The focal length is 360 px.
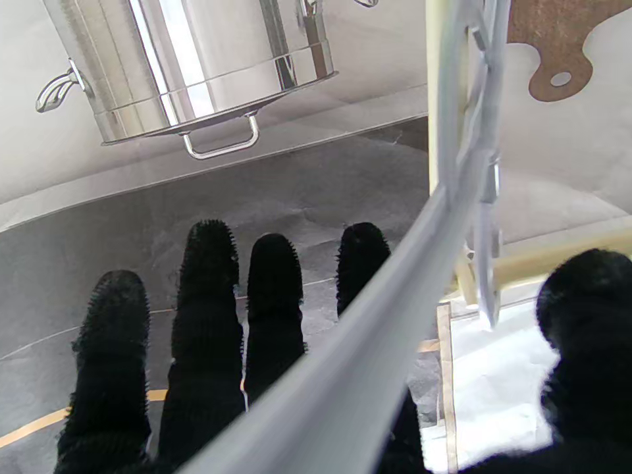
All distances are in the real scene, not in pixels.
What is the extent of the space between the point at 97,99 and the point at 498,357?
0.62 metres

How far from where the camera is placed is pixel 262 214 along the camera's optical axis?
437mm

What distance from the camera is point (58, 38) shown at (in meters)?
0.37

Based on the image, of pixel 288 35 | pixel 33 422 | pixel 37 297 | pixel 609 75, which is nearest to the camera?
pixel 288 35

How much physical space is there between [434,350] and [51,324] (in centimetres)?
54.9

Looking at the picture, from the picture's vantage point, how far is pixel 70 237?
1.461 feet

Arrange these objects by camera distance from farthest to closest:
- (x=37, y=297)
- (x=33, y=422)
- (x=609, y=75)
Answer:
(x=33, y=422) → (x=37, y=297) → (x=609, y=75)

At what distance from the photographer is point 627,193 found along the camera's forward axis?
0.46 meters

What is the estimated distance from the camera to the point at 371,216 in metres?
0.45

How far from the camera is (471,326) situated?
51.5cm

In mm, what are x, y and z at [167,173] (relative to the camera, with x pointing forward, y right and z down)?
(422, -179, -77)

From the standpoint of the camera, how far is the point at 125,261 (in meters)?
0.46

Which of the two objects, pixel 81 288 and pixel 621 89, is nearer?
pixel 621 89

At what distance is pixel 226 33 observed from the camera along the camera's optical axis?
1.213ft

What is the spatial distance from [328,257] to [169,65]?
287 millimetres

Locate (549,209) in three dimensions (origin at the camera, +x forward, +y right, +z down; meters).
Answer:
(0.460, 0.283, -0.034)

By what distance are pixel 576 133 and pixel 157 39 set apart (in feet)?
1.55

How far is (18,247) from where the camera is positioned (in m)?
0.43

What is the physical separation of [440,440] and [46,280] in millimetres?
640

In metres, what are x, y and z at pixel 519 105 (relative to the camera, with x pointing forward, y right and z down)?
(0.409, 0.219, -0.143)

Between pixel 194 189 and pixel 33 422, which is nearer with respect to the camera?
pixel 194 189

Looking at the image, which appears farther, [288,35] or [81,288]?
[81,288]

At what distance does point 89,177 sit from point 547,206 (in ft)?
1.84
